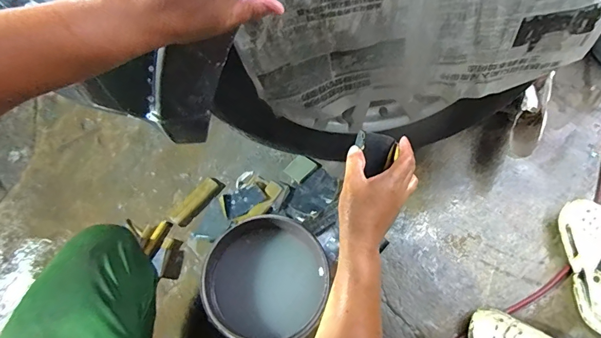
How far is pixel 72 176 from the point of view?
1068mm

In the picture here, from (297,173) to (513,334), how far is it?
2.029ft

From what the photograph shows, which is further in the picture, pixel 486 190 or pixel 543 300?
pixel 486 190

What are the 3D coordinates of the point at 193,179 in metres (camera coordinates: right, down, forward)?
(-0.290, 0.028, 1.060)

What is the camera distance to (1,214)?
40.38 inches

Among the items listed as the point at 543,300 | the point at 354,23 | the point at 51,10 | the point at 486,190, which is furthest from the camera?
the point at 486,190

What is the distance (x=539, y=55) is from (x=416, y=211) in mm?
462

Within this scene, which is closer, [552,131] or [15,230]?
[15,230]

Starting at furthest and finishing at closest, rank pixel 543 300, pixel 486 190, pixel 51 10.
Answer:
pixel 486 190, pixel 543 300, pixel 51 10

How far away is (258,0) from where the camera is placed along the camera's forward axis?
369 millimetres

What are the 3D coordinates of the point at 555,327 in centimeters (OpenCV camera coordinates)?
(60.1, 37.6, 92.5)

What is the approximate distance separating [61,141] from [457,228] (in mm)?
1124

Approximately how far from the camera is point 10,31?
0.978ft

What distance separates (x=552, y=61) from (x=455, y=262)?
49.7 cm

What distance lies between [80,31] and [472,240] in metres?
0.967

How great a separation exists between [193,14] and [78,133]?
0.959 metres

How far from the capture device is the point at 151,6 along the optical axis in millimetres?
331

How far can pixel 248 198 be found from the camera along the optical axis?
40.20 inches

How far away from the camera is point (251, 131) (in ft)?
3.026

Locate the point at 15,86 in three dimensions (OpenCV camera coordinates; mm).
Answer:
(-226, -66, 311)

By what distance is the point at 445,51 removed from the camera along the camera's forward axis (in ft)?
2.379

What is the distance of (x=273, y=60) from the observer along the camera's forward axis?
72.1 cm
